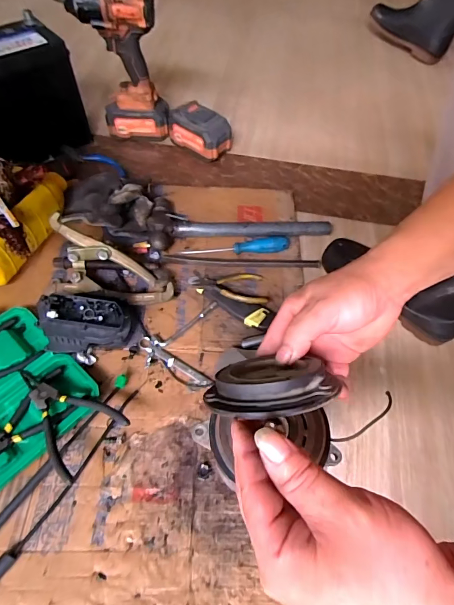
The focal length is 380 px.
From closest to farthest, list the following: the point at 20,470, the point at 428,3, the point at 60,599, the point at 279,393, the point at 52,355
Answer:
the point at 279,393 < the point at 60,599 < the point at 20,470 < the point at 52,355 < the point at 428,3

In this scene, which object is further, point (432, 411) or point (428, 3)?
point (428, 3)

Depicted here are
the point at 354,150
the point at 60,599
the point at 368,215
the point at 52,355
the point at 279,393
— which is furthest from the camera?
the point at 354,150

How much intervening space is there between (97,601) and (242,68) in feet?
4.063

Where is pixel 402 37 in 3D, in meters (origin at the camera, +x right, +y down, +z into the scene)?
(0.530, -0.802, 1.138)

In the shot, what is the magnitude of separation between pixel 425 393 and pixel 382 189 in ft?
1.494

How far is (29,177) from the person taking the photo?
2.001ft

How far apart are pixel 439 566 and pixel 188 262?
55.7 cm

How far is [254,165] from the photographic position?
83.4 cm

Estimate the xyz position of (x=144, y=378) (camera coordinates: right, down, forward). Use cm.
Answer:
(-12.1, 11.2, 55.4)

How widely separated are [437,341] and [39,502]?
610 millimetres

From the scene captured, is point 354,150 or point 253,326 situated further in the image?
point 354,150

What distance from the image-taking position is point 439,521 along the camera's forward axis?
0.458 metres

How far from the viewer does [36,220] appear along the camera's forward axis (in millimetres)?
620

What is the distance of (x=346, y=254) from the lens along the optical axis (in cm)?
65.9

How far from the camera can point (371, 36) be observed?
1.202 meters

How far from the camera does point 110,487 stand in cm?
47.8

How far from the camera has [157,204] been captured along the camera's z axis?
68.4 cm

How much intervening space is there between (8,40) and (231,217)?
0.510 metres

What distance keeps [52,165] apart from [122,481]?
0.656 metres

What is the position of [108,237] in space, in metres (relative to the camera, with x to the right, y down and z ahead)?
(-0.220, -0.121, 0.697)

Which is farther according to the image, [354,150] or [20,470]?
[354,150]

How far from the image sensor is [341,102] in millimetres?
1002
